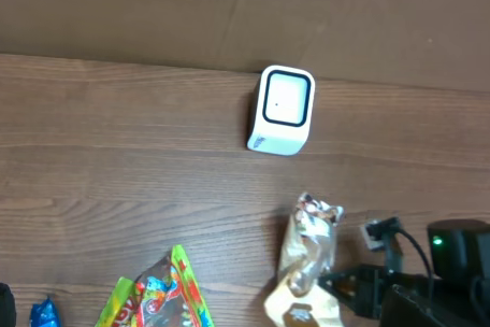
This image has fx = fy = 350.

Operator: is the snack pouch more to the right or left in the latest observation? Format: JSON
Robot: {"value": "left"}
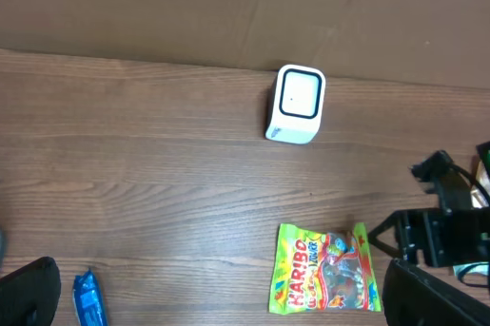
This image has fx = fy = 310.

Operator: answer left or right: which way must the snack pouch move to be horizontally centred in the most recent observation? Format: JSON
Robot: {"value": "left"}
